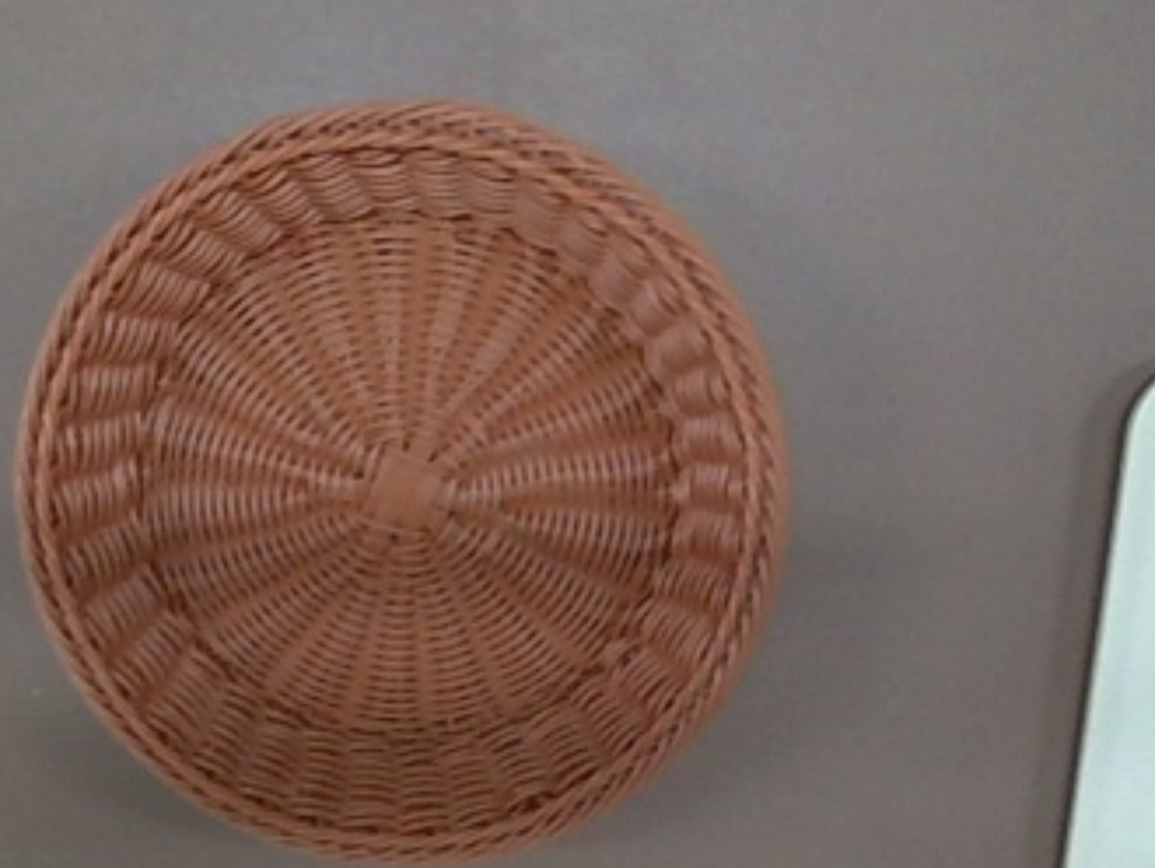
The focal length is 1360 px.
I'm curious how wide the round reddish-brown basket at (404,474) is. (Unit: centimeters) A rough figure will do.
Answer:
approximately 29 centimeters
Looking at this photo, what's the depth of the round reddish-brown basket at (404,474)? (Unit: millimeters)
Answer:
approximately 558 millimeters
